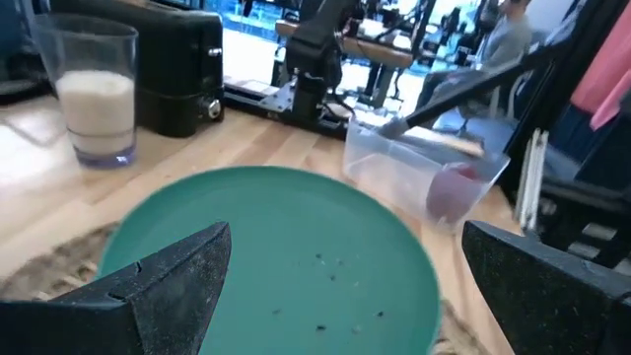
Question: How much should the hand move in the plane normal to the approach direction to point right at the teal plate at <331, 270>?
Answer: 0.1cm to the right, then 11.9cm down

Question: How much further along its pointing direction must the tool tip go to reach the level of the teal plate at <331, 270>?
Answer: 14.7cm

